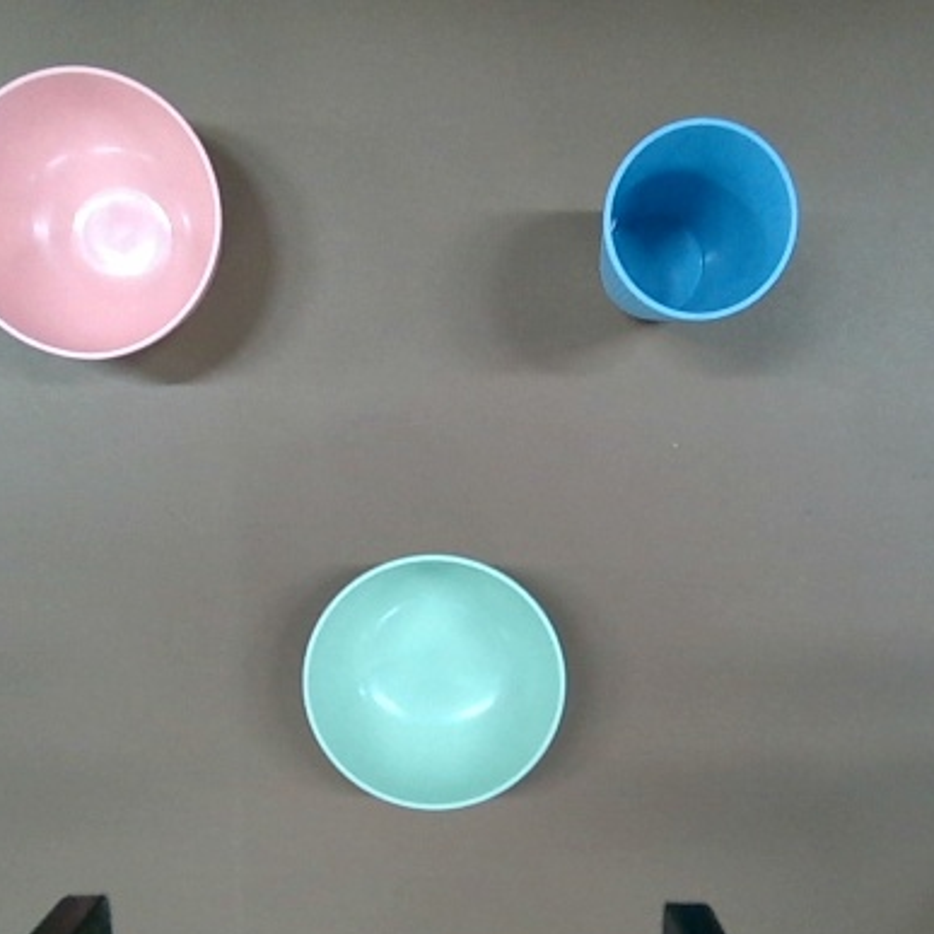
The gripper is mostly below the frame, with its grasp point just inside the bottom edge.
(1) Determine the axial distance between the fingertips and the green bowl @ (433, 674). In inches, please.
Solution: 15 in
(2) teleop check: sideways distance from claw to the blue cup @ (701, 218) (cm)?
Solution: 14 cm right
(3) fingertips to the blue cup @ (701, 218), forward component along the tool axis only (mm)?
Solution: 340 mm
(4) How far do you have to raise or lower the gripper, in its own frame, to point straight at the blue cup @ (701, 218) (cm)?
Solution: 21 cm up
